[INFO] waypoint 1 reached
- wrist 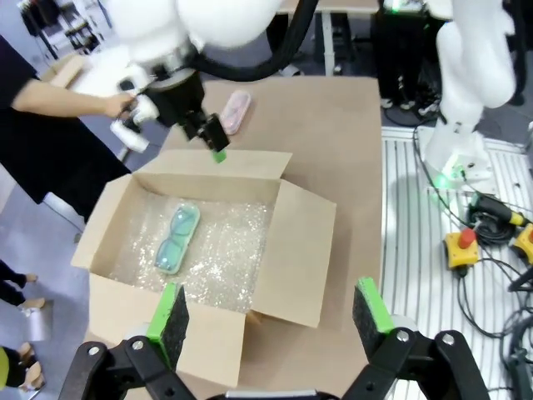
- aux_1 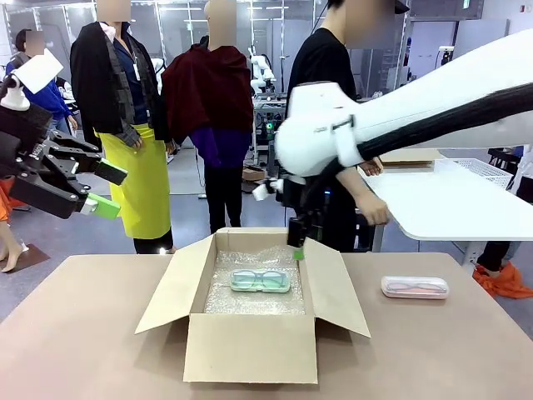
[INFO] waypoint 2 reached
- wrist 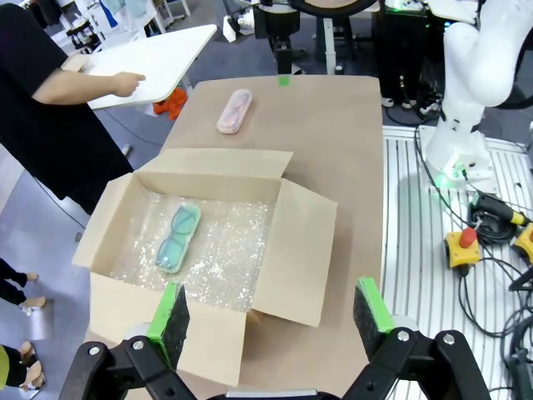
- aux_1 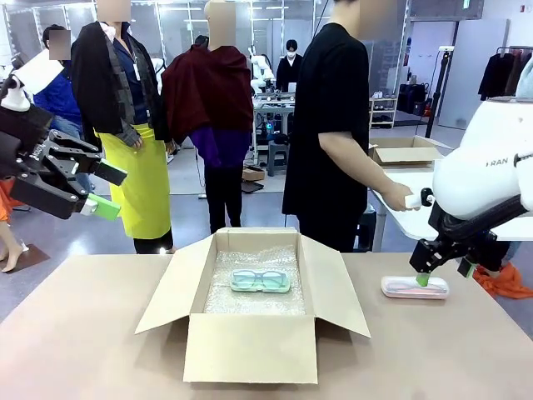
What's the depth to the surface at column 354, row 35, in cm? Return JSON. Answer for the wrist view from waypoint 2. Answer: {"result_cm": 251.7}
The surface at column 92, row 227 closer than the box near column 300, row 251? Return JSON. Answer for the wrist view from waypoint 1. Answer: {"result": false}
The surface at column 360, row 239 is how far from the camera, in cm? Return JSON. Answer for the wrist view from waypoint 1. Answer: {"result_cm": 57.3}
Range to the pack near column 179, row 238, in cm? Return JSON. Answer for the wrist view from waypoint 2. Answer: {"result_cm": 61.7}
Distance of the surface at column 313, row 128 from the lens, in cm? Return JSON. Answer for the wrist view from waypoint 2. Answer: {"result_cm": 75.3}
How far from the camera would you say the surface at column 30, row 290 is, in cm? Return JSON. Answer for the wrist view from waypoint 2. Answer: {"result_cm": 170.7}
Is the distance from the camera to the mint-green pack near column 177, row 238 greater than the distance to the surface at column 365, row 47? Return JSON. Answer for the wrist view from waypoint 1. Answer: {"result": false}
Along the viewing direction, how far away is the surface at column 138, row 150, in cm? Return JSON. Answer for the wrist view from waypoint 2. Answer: {"result_cm": 227.0}
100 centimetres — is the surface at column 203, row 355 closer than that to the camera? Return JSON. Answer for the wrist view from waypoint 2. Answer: {"result": true}
